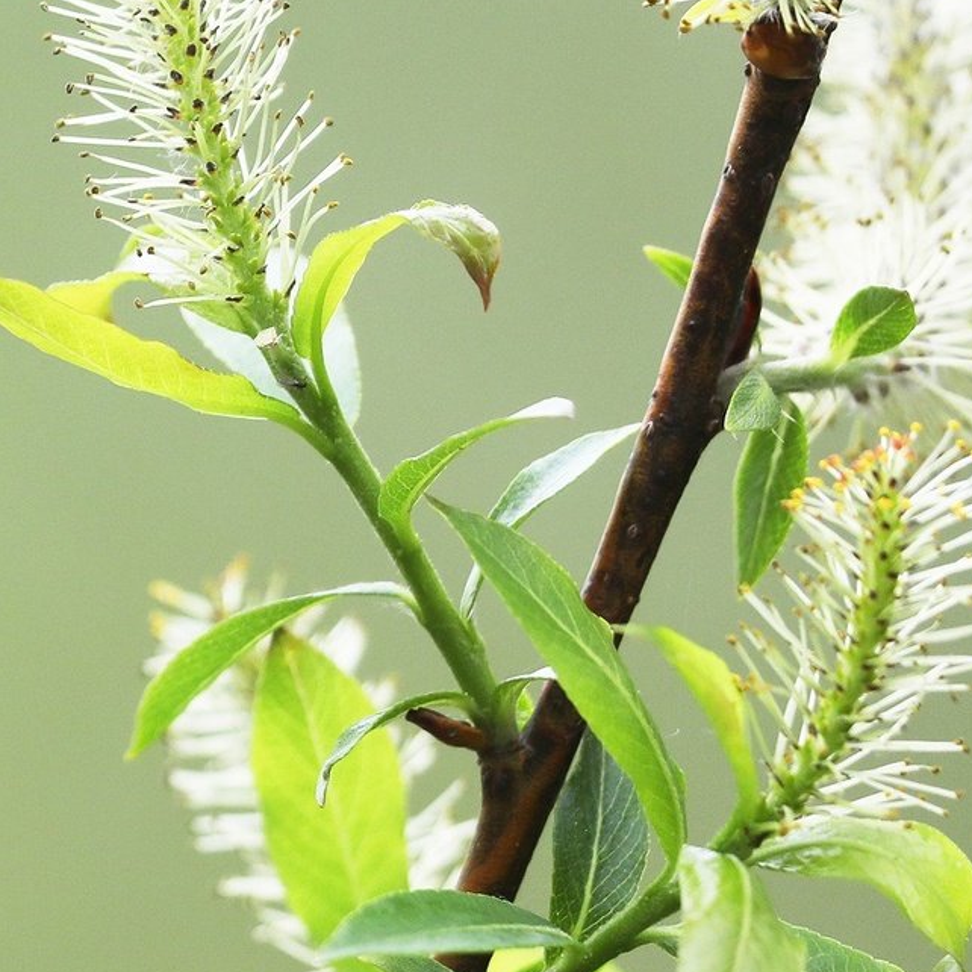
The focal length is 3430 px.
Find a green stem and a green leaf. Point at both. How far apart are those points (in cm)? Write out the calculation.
Green stem: at (365, 492), depth ≈ 29.2 cm
Green leaf: at (103, 344), depth ≈ 28.5 cm
Difference across the image ≈ 2.5 cm
Depth difference = 29.2 - 28.5 = 0.7 cm
Distance = √(difference across the image² + depth difference²) = √(2.5² + 0.7²) = 2.6 cm
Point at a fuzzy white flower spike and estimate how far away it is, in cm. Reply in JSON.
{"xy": [919, 194], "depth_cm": 31.3}
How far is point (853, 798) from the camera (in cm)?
27.9
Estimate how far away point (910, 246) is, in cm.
30.6
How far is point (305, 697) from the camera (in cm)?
32.4
